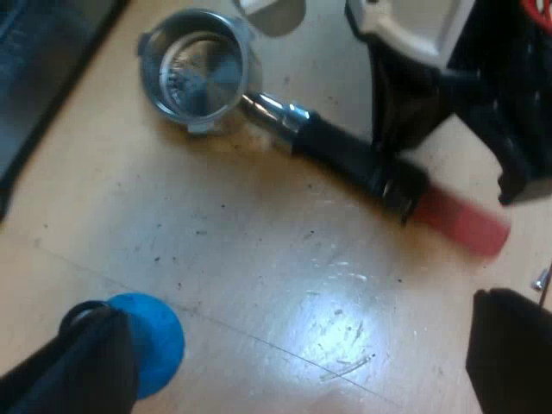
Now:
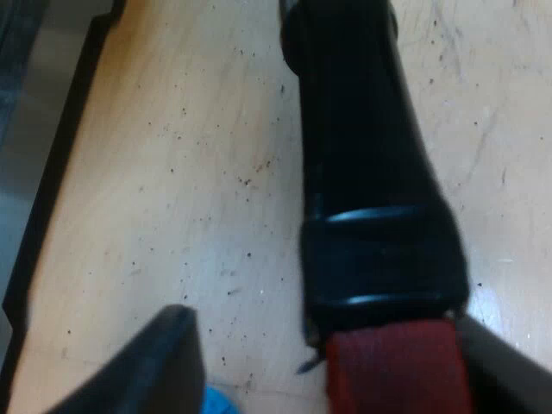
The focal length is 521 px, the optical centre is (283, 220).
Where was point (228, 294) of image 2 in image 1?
[197, 233]
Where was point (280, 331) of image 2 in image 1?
[233, 274]
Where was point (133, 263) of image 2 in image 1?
[119, 184]
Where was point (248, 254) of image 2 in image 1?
[222, 206]
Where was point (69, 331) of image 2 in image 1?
[46, 225]
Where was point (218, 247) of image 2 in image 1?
[198, 192]
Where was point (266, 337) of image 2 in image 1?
[219, 276]
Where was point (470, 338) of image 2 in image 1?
on the gripper
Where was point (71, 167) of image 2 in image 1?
[81, 86]
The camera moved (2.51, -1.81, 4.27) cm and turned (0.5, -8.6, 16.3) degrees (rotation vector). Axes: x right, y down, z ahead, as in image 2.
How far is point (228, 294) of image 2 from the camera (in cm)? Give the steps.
Same point in image 1: (197, 233)
Lens distortion: small
Without the rotation = (197, 233) rotated by (-0.5, 8.6, -16.3) degrees = (283, 250)
Parallax in x = 283 - 228 = 55 px
Pixels from centre = 283 - 283 = 0 px
Depth = (focal length · move right - pixels from centre · move ahead) / parallax = (521 · 2.51 - 0 · 4.27) / 55 = (1307.71 - 0) / 55 = 1307.71 / 55 = 23.8 cm
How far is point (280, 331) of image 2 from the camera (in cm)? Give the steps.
Same point in image 1: (233, 274)
Lens distortion: small
Without the rotation = (233, 274) rotated by (-0.5, 8.6, -16.3) degrees = (328, 279)
Parallax in y = 279 - 331 = -52 px
Pixels from centre = 279 - 220 = 59 px
Depth = (focal length · move down - pixels from centre · move ahead) / parallax = (521 · (-1.81) - 59 · 4.27) / (-52) = (-943.01 - 251.93) / (-52) = -1194.94 / (-52) = 23.0 cm
